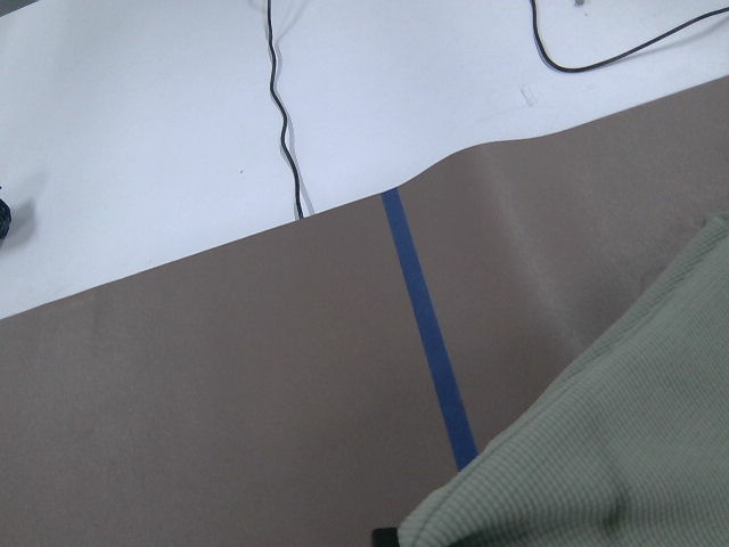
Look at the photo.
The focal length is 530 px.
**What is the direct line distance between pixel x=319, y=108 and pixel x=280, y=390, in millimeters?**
That's roughly 340 mm.

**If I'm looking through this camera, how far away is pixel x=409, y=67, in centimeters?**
Roughly 51.8 cm.

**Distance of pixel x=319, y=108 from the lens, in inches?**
That's 20.6 in.

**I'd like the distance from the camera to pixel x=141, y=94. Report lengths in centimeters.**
It's about 61.6 cm away.

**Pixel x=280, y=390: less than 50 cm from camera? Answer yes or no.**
Yes

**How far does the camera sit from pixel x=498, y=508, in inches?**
Approximately 6.6 in.

